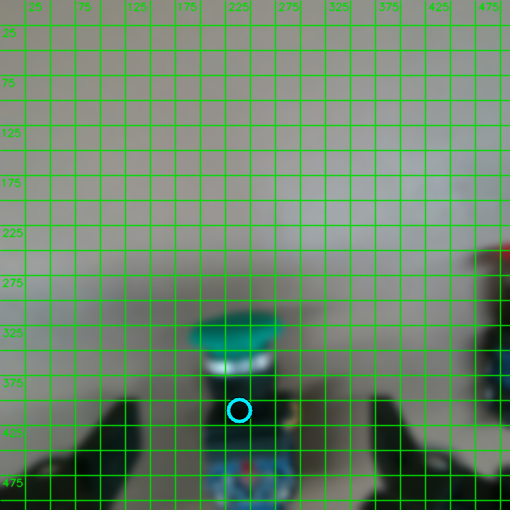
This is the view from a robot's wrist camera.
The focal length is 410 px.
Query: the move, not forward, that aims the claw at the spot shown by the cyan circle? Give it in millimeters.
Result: 6 millimetres to the left; 1 millimetre down
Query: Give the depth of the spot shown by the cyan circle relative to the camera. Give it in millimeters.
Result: roughly 163 millimetres
